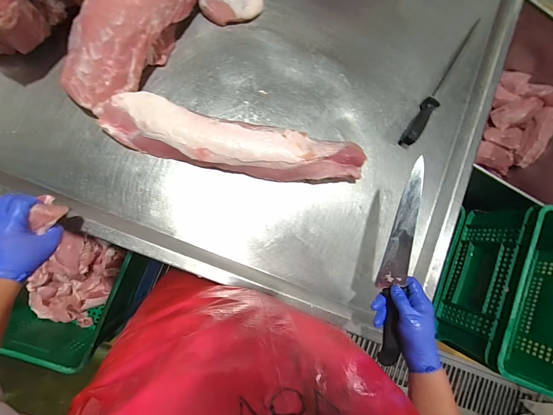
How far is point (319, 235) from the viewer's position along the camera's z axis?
23.41 inches

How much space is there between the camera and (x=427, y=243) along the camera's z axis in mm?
611

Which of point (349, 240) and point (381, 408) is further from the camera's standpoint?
point (349, 240)

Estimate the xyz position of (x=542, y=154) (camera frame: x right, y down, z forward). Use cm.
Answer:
(109.8, -21.8, 110.9)

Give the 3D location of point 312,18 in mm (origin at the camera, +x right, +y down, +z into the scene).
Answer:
(84, -446, 632)

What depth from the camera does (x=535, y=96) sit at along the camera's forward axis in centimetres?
109.7

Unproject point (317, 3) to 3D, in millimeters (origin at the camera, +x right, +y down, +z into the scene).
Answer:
(97, -481, 633)

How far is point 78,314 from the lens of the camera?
3.233ft

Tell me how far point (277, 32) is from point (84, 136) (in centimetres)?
47.9

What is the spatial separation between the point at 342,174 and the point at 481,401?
6.403 ft

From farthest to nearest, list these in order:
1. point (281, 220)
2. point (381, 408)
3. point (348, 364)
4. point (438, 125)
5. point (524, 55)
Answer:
1. point (524, 55)
2. point (438, 125)
3. point (281, 220)
4. point (348, 364)
5. point (381, 408)

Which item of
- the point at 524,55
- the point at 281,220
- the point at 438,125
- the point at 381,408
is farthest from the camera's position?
the point at 524,55

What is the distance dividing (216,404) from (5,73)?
0.73 m

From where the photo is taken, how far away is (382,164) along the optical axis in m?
0.63

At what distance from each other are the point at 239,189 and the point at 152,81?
0.979ft

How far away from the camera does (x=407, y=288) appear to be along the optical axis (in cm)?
45.8

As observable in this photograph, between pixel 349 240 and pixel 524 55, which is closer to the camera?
pixel 349 240

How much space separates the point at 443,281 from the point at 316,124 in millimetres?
814

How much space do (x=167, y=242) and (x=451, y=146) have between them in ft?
2.24

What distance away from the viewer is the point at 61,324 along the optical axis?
984 mm

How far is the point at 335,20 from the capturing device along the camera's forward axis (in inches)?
25.03

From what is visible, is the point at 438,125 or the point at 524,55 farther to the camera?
the point at 524,55

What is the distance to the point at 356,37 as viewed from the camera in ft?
2.14
